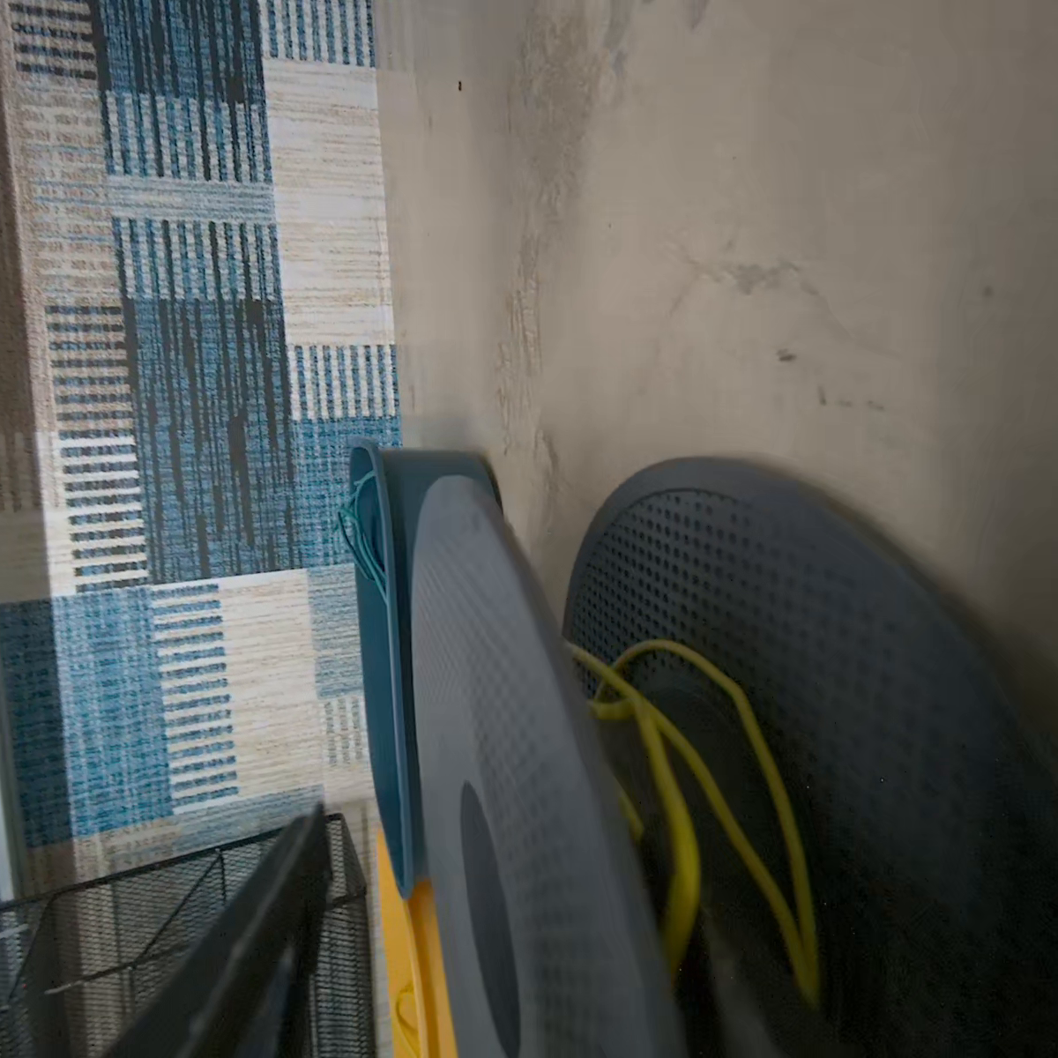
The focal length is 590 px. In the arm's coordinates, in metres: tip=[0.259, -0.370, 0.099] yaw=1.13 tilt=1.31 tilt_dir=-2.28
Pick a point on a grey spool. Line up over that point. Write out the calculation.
Grey spool: at (983, 949)
Spot straight below the gripper: (833, 772)
Gap right in the image ≈ 0.027 m
Gap up in the image ≈ -0.010 m
Image right, in the arm's axes = (cos(yaw), sin(yaw)) = (cos(1.13), sin(1.13)) = (0.427, 0.904)
Image up, in the arm's axes = (-sin(yaw), cos(yaw)) = (-0.904, 0.427)
Move = gap right × image right + gap up × image up = 0.027 × (0.427, 0.904) + (-0.010) × (-0.904, 0.427) = (0.021, 0.020) m
Target = tip + move = (0.259, -0.370) + (0.021, 0.020) = (0.280, -0.350) m
Distance to move = √(0.021² + 0.020²) = 0.029 m
Lined up to begin with (within 0.02 m)? 0.029 ≥ 0.02, so no
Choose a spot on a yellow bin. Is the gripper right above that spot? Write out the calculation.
Yellow bin: at (419, 997)
Spot straight below the gripper: (833, 772)
Gap right in the image ≈ -0.176 m
Gap up in the image ≈ -0.228 m
Image right, in the arm's axes = (cos(yaw), sin(yaw)) = (cos(1.13), sin(1.13)) = (0.427, 0.904)
Image up, in the arm's axes = (-sin(yaw), cos(yaw)) = (-0.904, 0.427)
Move = gap right × image right + gap up × image up = -0.176 × (0.427, 0.904) + (-0.228) × (-0.904, 0.427) = (0.131, -0.256) m
Target = tip + move = (0.259, -0.370) + (0.131, -0.256) = (0.390, -0.626) m
Distance to move = √(0.131² + (-0.256)²) = 0.288 m
Lined up (within 0.02 m)? 0.288 ≥ 0.02, so no
